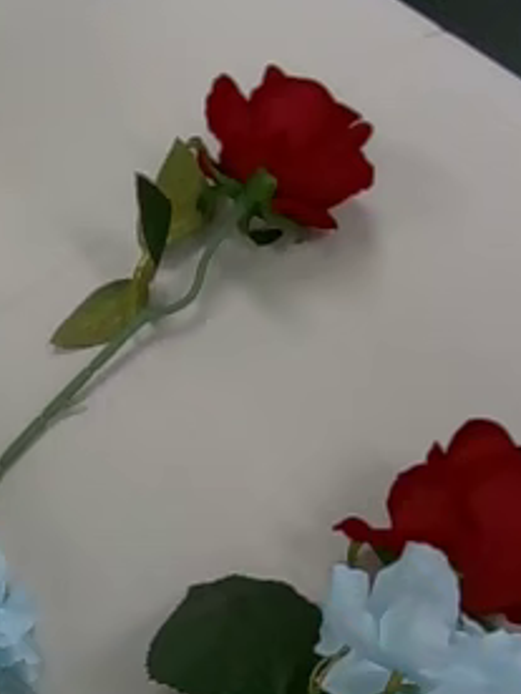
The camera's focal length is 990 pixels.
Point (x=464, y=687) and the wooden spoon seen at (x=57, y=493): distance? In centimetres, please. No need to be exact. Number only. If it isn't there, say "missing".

missing

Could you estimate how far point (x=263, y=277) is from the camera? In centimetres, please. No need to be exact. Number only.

53

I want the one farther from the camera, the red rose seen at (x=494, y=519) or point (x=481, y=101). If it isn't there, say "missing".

point (x=481, y=101)

